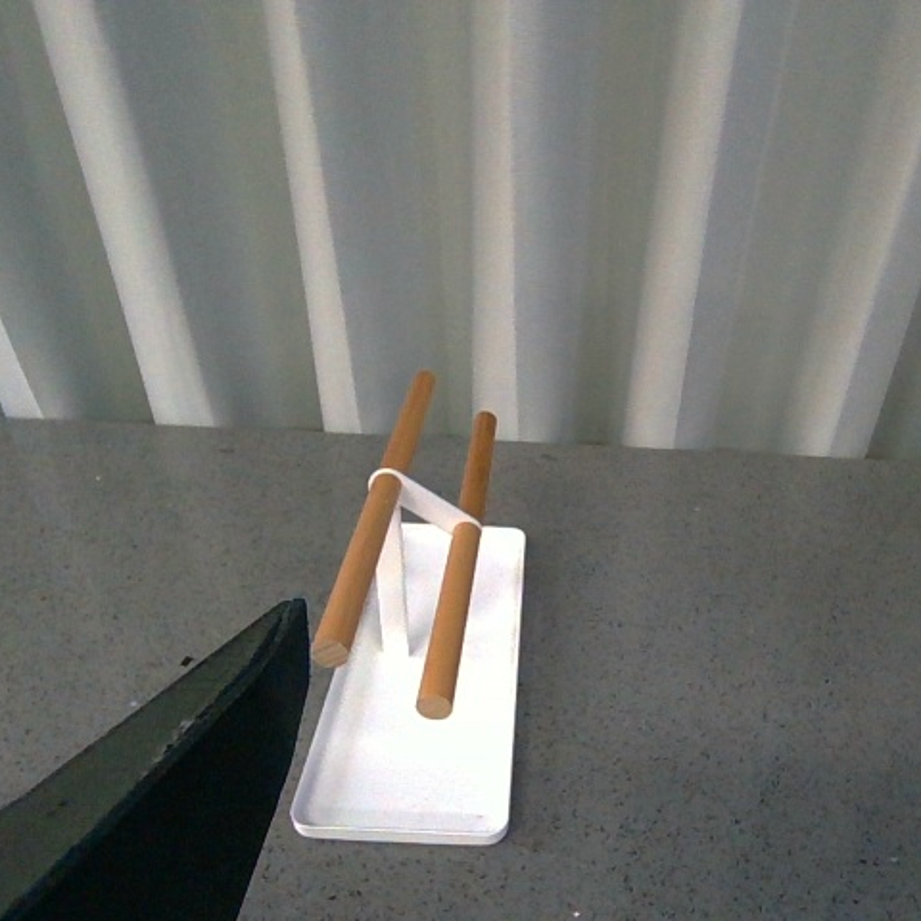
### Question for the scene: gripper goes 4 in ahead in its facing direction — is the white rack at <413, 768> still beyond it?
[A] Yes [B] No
A

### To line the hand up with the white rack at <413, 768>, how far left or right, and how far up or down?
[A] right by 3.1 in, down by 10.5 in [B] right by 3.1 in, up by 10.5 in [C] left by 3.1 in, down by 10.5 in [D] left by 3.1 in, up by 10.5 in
C

